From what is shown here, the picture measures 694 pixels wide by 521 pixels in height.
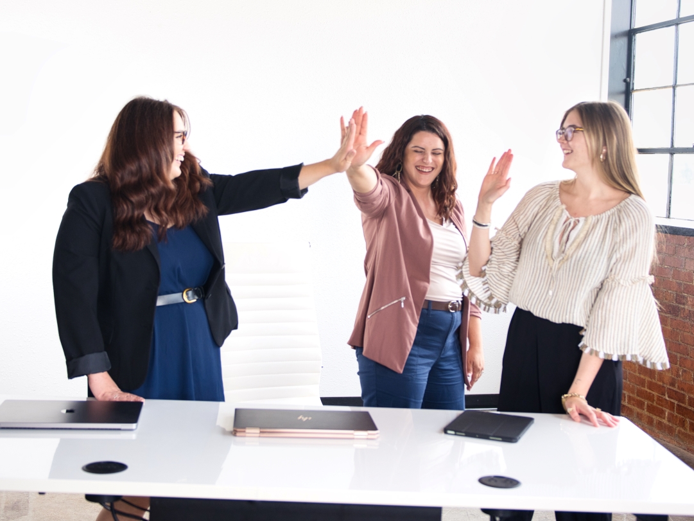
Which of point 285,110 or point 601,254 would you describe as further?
point 285,110

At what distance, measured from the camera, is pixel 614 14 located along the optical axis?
182 inches

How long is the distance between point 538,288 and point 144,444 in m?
1.16

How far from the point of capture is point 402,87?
4.35 meters

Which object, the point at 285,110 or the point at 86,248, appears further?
the point at 285,110

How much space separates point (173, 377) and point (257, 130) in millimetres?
2364

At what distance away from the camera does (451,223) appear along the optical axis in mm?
2570

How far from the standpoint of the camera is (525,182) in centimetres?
464

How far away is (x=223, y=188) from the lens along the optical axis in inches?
87.9

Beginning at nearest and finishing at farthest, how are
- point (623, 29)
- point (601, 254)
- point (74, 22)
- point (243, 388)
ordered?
point (601, 254) → point (243, 388) → point (74, 22) → point (623, 29)

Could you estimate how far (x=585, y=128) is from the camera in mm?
1996

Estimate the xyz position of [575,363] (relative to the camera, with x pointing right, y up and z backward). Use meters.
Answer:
(0.66, -0.30, -1.98)

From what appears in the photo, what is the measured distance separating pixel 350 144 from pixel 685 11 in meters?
3.18

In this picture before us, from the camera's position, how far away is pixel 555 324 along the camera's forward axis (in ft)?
6.57

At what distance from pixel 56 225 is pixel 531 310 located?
288 centimetres

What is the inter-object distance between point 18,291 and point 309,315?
1.94 meters

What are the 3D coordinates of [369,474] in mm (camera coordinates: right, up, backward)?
(48, -453, -1458)

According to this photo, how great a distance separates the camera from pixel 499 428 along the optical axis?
176 centimetres

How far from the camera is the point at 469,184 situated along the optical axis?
4.55 m

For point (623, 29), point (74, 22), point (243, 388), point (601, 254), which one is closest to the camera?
point (601, 254)

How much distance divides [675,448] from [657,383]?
1.31ft

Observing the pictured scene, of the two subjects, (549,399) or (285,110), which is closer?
(549,399)

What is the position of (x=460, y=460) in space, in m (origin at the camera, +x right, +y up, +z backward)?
(0.26, -0.45, -1.56)
